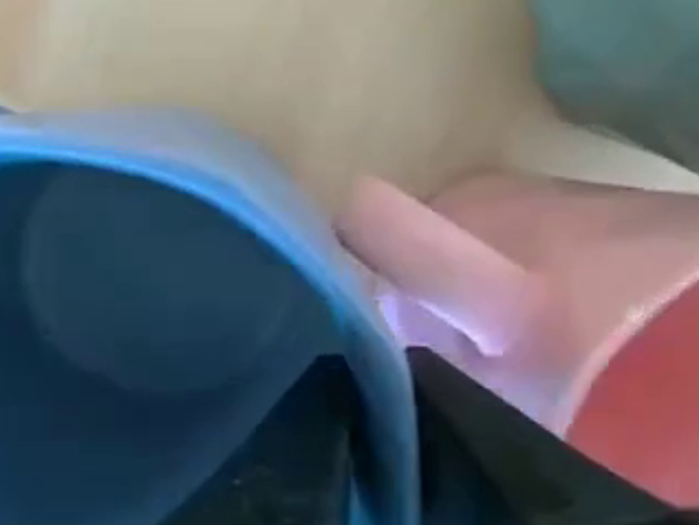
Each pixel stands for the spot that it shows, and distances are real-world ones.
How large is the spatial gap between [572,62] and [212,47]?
86 millimetres

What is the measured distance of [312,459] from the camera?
72 mm

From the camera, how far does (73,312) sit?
0.157 m

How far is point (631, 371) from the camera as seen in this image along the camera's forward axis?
157mm

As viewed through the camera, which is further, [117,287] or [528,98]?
[528,98]

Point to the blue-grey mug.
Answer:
(5,354)

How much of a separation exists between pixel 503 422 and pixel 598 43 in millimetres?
111

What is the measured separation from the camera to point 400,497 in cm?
8.5

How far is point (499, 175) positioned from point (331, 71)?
51mm

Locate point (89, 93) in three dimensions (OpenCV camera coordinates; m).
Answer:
(-0.061, -0.039, 0.165)

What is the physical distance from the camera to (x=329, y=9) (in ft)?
0.574

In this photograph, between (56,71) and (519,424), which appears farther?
(56,71)

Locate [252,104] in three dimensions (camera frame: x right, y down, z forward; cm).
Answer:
(-2.4, -3.8, 17.6)

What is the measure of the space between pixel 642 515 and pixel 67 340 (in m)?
0.129

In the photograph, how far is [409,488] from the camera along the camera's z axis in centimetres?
8.4

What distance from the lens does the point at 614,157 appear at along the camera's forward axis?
206mm

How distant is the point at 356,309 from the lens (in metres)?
0.074

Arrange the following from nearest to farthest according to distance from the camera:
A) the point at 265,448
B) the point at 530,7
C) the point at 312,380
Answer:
the point at 265,448 → the point at 312,380 → the point at 530,7
